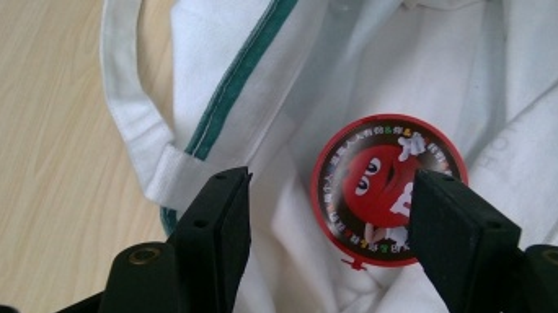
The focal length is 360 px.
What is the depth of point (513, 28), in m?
0.20
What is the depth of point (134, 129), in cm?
18.6
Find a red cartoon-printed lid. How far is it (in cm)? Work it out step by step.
Location: (389, 144)
Endpoints: (341, 249), (422, 121)
Span in the image = √((422 - 341)² + (249 - 121)²) = 151 px
Physical span ≈ 6.3 cm
Distance from the camera = focal length × physical span / span in the image = 360 × 6.3 / 151 = 15.0 cm
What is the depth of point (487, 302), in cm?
8.0
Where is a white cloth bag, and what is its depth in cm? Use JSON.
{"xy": [521, 72], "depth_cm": 19.7}
